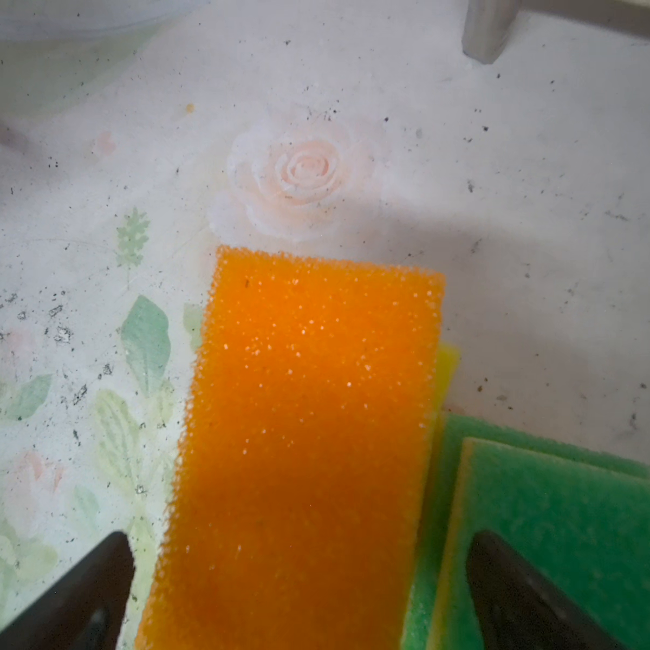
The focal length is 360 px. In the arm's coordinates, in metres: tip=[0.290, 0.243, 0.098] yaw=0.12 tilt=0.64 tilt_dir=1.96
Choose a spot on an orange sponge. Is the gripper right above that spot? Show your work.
Orange sponge: at (313, 422)
Where the gripper would land: (305, 543)
Error right in the picture ≈ 0.002 m
Error up in the picture ≈ 0.029 m
Picture right, in the arm's axes = (cos(yaw), sin(yaw)) = (cos(0.12), sin(0.12)) = (0.993, 0.120)
Picture up, in the arm's axes = (-sin(yaw), cos(yaw)) = (-0.120, 0.993)
Move = error right · picture right + error up · picture up = 0.002 · (0.993, 0.120) + 0.029 · (-0.120, 0.993) = (-0.001, 0.029) m
New position = tip + move = (0.290, 0.243) + (-0.001, 0.029) = (0.289, 0.272) m
Length of the move = √((-0.001)² + 0.029²) = 0.029 m
Lined up (within 0.02 m)? 0.029 ≥ 0.02, so no
